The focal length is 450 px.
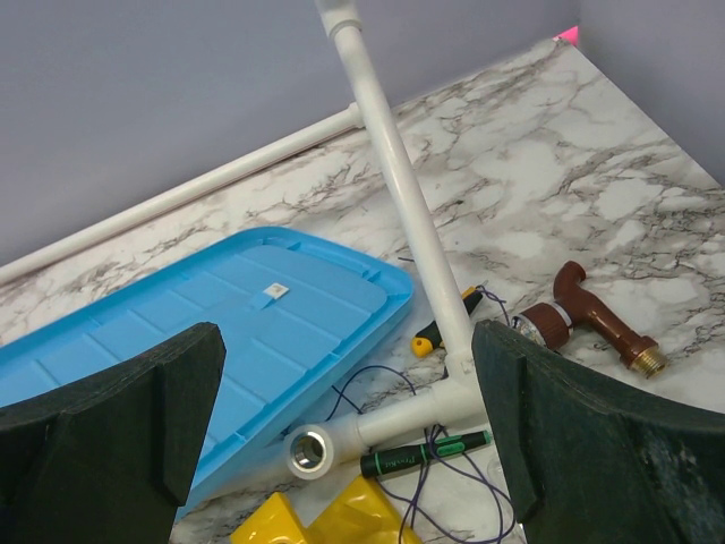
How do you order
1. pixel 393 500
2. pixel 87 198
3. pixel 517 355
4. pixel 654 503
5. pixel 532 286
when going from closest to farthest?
pixel 654 503
pixel 517 355
pixel 393 500
pixel 532 286
pixel 87 198

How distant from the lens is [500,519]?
0.987ft

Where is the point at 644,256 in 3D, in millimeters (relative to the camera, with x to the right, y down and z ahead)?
(234, -15, 370)

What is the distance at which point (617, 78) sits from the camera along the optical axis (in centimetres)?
52.4

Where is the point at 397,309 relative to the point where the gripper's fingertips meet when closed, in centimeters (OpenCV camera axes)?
(3.3, 1.1, 23.8)

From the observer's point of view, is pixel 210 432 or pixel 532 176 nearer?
pixel 210 432

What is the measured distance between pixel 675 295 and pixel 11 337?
2.575ft

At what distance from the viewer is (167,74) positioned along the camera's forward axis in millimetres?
524

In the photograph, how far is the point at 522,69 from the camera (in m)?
0.557

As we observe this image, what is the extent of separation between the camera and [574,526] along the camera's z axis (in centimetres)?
8.1

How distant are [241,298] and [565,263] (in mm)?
292

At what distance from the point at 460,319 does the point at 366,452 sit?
0.128m

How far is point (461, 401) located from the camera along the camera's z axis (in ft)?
1.070

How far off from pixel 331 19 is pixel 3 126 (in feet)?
1.427

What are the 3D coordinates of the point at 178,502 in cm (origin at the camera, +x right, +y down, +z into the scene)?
(-4.8, 5.9, 11.3)

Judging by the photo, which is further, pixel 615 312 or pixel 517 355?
pixel 615 312

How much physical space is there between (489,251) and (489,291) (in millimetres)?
45

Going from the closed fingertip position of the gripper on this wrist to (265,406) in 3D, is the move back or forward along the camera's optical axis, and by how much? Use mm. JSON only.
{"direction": "forward", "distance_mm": 157}

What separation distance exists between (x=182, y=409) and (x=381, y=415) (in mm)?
247

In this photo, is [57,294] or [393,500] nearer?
[393,500]

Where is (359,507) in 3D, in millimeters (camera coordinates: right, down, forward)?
(-4, 168, 319)

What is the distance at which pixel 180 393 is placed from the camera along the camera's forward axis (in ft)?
0.378

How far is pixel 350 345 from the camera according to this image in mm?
364

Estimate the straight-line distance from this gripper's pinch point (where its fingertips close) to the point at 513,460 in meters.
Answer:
0.063

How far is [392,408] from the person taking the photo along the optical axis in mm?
344

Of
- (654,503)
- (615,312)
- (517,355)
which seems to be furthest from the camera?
(615,312)

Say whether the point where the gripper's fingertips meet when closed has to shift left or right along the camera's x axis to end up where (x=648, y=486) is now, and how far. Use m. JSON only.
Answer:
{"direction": "right", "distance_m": 0.044}
